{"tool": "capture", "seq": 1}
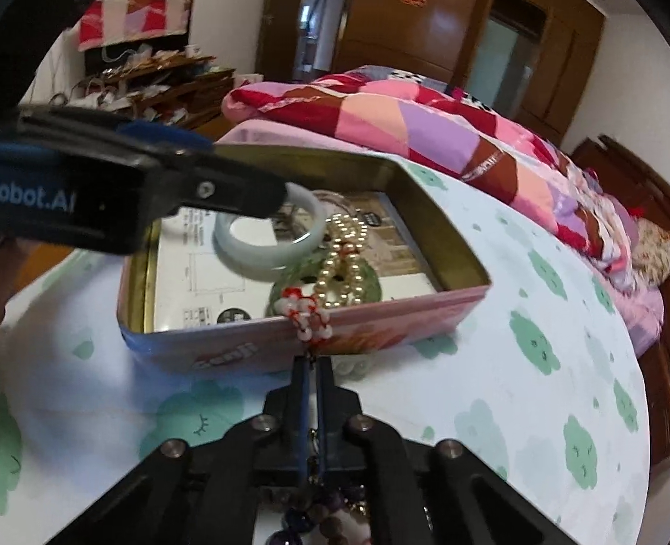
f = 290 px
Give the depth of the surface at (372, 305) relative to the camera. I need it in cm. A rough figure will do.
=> 13cm
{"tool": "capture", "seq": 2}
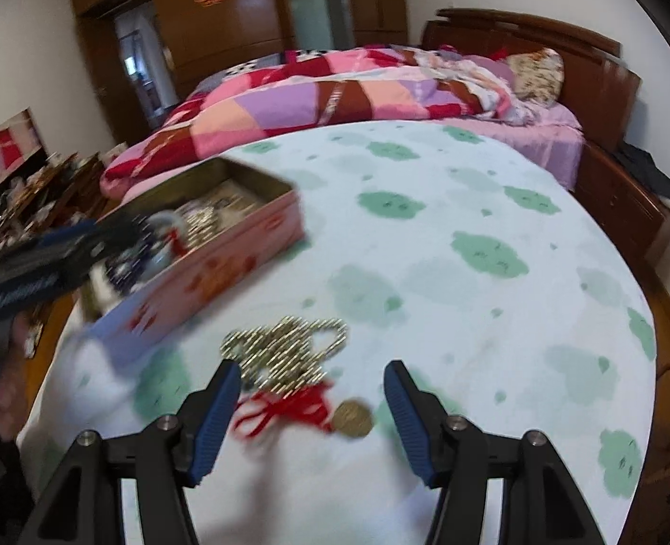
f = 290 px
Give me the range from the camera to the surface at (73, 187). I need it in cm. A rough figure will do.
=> 134cm
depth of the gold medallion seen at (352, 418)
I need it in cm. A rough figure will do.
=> 14cm
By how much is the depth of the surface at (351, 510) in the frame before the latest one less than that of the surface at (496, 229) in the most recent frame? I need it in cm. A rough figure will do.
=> 15cm
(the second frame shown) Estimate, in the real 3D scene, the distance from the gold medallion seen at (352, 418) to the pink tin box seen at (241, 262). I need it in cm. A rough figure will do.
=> 14cm
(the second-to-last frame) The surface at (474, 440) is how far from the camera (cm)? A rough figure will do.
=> 13cm
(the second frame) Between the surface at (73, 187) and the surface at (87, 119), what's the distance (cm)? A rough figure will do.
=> 128cm
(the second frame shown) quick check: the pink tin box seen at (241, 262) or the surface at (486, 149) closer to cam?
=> The pink tin box seen at (241, 262)
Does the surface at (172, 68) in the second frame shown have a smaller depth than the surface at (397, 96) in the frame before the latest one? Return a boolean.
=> False
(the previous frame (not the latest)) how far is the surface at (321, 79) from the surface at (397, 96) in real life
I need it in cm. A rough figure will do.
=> 47cm
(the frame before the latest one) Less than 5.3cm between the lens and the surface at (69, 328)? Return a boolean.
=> False
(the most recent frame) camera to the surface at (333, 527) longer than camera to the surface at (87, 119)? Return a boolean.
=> False
